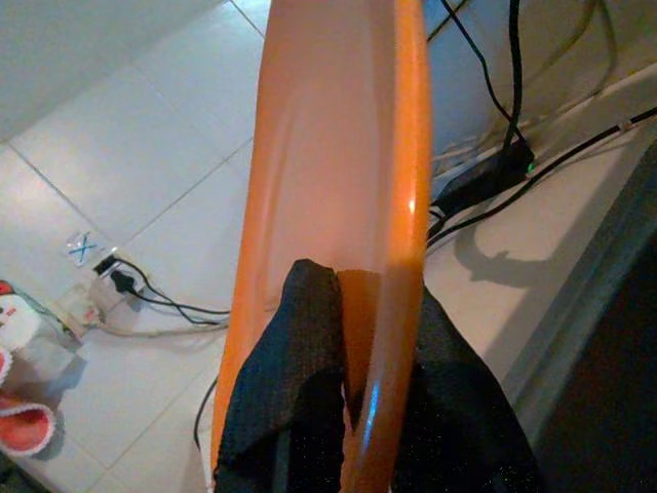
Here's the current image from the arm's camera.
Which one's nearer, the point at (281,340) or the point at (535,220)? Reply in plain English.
The nearer one is the point at (281,340).
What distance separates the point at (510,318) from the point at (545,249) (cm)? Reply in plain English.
Close to 7.9 cm.
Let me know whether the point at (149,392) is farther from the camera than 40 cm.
Yes
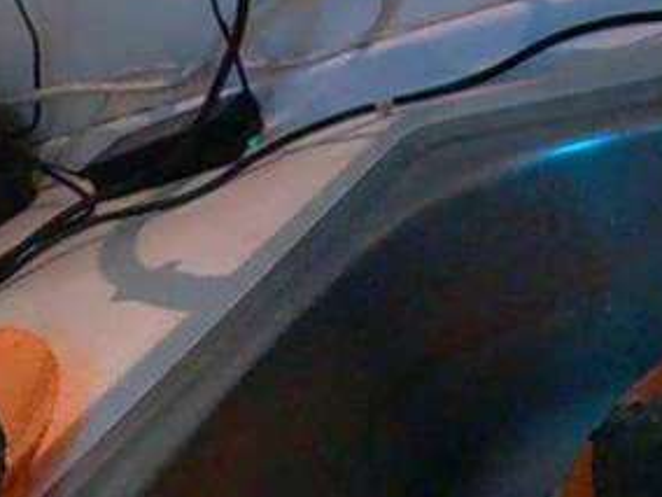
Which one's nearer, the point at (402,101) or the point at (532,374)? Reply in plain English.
The nearer one is the point at (532,374).
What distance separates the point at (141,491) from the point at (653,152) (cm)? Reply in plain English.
Close to 27.0 cm.
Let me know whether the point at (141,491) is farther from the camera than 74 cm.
No
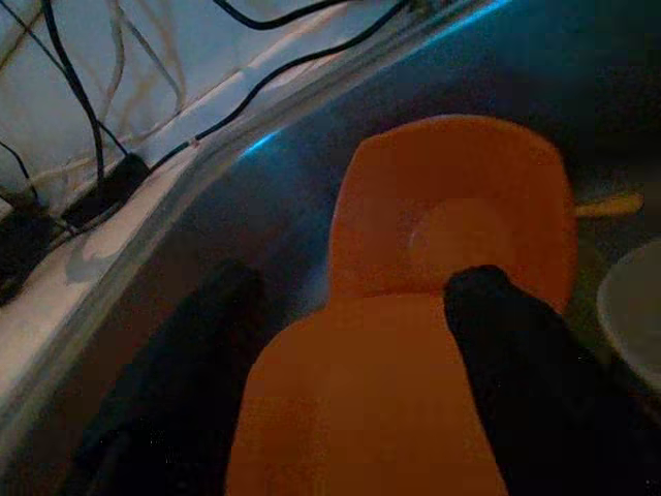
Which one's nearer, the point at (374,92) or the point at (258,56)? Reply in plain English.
The nearer one is the point at (374,92).
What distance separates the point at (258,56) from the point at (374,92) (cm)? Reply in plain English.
Close to 16.1 cm.
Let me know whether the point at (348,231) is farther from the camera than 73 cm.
No
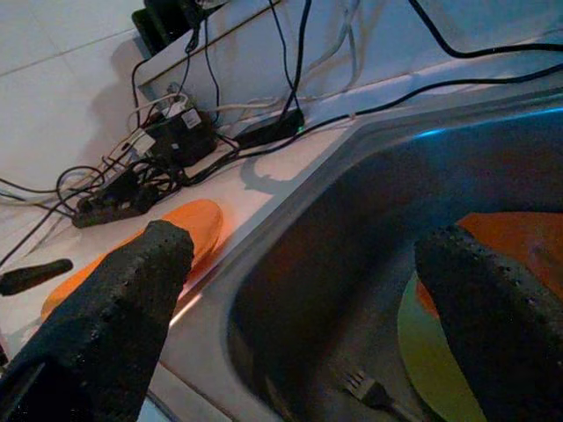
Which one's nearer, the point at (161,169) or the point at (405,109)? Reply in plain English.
The nearer one is the point at (405,109).
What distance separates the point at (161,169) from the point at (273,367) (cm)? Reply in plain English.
Close to 49.1 cm.
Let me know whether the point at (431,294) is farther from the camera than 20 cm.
No
